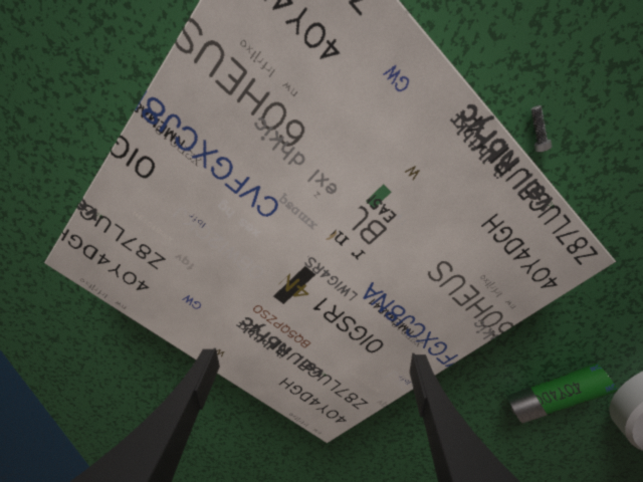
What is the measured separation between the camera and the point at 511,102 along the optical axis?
17.6 cm

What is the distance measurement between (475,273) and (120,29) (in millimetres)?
230

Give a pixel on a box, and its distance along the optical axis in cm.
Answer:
(320, 209), 16.6 cm

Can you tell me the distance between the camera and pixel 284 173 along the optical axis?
15.9 centimetres

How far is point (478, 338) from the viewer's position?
197mm

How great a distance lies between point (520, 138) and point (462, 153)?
0.061 meters

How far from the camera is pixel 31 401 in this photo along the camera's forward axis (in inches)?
65.82

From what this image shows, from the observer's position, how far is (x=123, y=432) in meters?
0.324

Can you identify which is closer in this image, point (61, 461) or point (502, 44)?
point (502, 44)

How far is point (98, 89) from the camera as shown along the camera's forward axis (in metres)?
0.186

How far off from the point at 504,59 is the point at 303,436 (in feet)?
1.093

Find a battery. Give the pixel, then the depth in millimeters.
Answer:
(561, 393), 245 millimeters

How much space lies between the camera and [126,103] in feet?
0.617

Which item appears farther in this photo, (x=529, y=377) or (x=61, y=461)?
(x=61, y=461)

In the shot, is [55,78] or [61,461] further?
[61,461]

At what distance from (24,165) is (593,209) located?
1.171 ft

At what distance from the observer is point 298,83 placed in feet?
0.465

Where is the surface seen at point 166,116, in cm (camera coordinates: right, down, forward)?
(-7.2, -5.7, 15.1)

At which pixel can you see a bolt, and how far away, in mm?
[540,130], 176 mm

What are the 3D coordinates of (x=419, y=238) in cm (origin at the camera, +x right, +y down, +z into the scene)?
(5.1, -0.1, 17.0)
